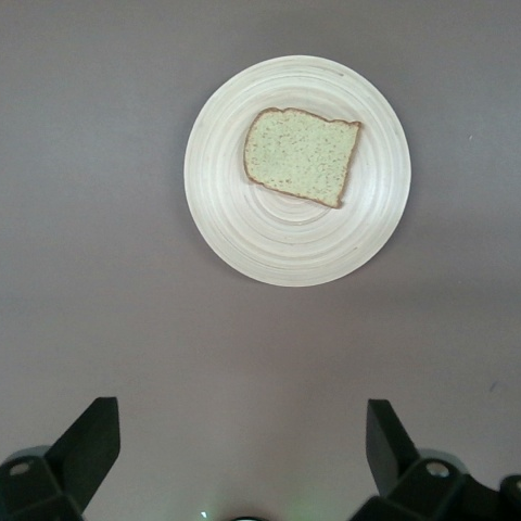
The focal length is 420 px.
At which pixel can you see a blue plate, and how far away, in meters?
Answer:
The camera can't see the blue plate from here.
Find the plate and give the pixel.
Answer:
x=245, y=217
